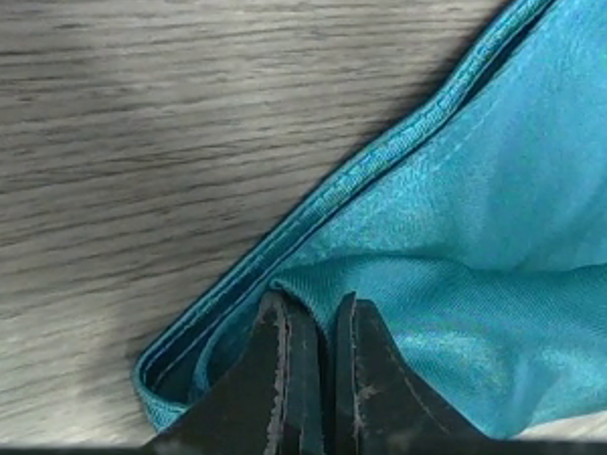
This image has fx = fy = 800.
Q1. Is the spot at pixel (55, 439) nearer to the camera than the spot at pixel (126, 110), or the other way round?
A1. The spot at pixel (126, 110).

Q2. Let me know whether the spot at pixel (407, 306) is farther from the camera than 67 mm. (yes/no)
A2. Yes.

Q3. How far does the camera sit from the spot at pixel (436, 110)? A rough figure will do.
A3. 148 mm.

